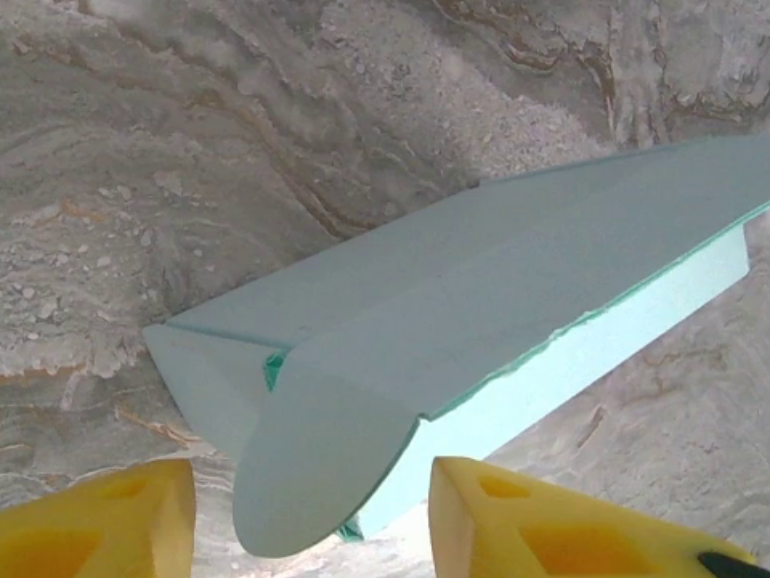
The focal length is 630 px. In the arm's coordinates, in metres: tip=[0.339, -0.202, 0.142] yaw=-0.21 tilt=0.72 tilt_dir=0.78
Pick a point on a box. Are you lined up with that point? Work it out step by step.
Box: pixel (502, 273)
Going straight down, the gripper lands at: (307, 493)
Offset right in the image ≈ 0.048 m
Offset up in the image ≈ 0.036 m
Image right, in the arm's axes = (cos(yaw), sin(yaw)) = (cos(-0.21), sin(-0.21)) = (0.978, -0.208)
Image up, in the arm's axes = (-sin(yaw), cos(yaw)) = (0.208, 0.978)
Move = offset right * image right + offset up * image up = 0.048 * (0.978, -0.208) + 0.036 * (0.208, 0.978) = (0.054, 0.025) m
Target = tip + move = (0.339, -0.202) + (0.054, 0.025) = (0.393, -0.177) m
Distance to move = sqrt(0.054^2 + 0.025^2) = 0.060 m
Lined up (within 0.02 m)? 0.060 >= 0.02, so no
